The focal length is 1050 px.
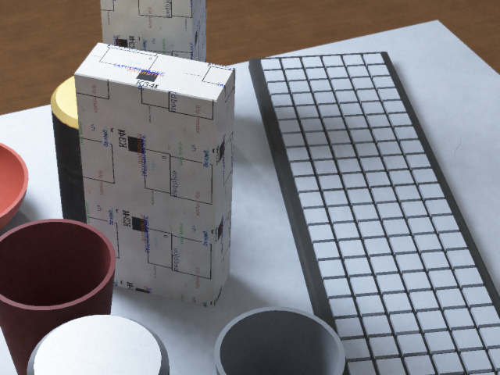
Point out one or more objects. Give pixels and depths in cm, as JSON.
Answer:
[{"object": "box", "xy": [159, 168], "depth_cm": 66.6}]

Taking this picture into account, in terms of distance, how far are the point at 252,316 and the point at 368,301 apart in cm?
15.1

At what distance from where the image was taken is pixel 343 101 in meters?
0.905

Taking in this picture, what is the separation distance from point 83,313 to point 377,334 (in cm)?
20.3

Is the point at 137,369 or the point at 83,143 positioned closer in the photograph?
the point at 137,369

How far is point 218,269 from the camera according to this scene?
72.0 centimetres

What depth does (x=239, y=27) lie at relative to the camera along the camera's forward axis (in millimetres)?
2322

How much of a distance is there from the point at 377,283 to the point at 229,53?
5.075ft

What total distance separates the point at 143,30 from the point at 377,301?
26.5 cm

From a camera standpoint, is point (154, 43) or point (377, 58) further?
point (377, 58)

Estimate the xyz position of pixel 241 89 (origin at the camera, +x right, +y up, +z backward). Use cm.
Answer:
(-0.8, 8.8, -94.4)

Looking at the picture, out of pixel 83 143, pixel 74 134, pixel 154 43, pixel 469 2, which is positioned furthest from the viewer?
pixel 469 2

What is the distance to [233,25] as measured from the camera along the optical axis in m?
2.329

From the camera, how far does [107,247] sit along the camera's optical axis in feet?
2.087

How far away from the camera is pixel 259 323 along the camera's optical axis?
597mm

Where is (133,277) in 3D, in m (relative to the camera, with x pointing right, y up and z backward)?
(-0.082, -0.063, -0.736)

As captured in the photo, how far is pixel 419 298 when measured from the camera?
2.374 feet

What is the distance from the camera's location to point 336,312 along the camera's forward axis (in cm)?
71.1
